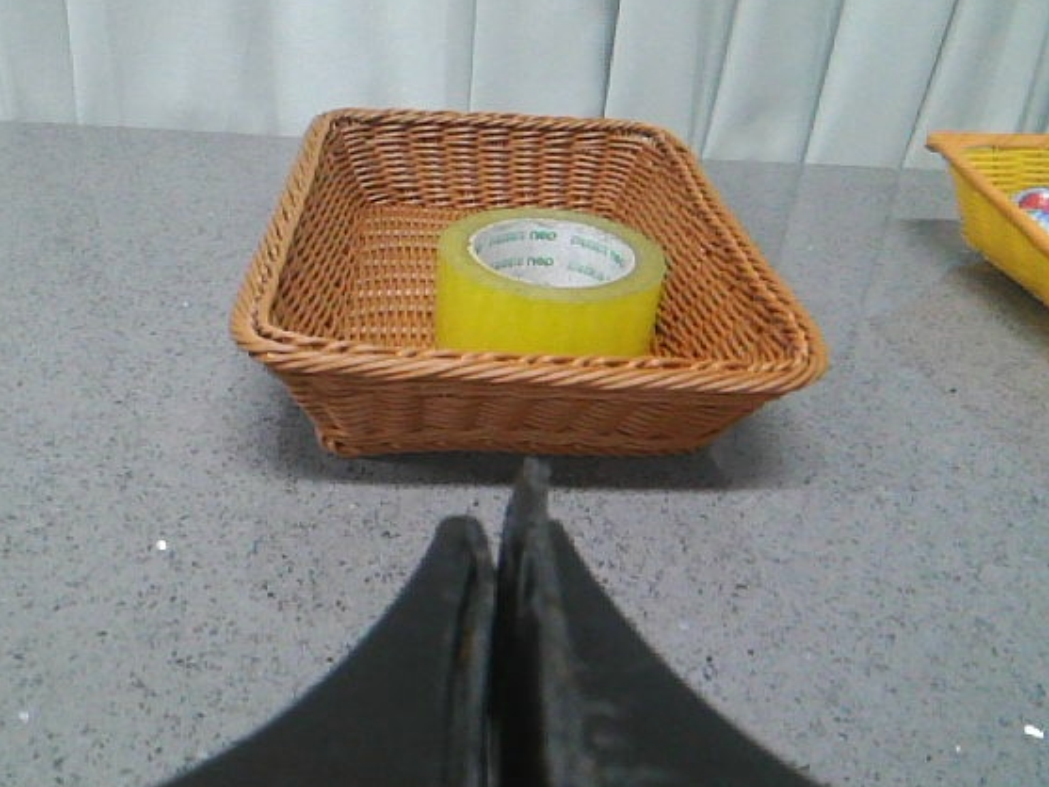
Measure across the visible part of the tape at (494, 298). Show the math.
Actual size ≈ 10.4 cm
Edge pixels: (438, 278), (662, 285)
Size in the image = √((662 - 438)² + (285 - 278)²) = 224 px
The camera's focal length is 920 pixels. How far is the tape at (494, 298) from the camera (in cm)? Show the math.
Distance = focal length × actual size / size in the image = 920 × 10.4 / 224 = 42.7 cm
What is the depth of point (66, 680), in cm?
28.8
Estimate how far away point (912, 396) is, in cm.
48.3
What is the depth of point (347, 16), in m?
0.733
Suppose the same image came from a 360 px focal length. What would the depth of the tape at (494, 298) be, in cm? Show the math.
Distance = focal length × actual size / size in the image = 360 × 10.4 / 224 = 16.7 cm
